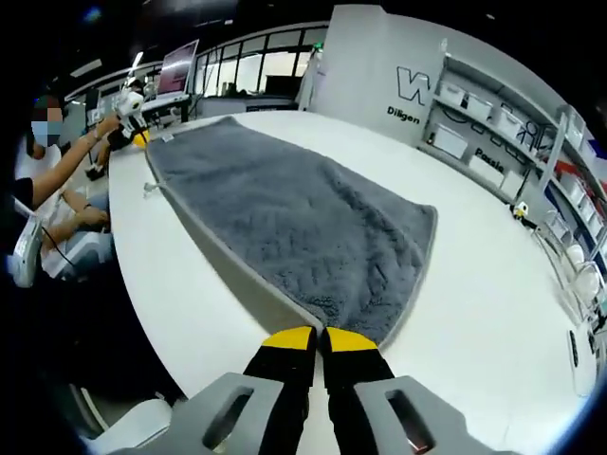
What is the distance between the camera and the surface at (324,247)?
~21 centimeters.
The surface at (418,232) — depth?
~26 centimeters.
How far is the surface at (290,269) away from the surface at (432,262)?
~19 centimeters.
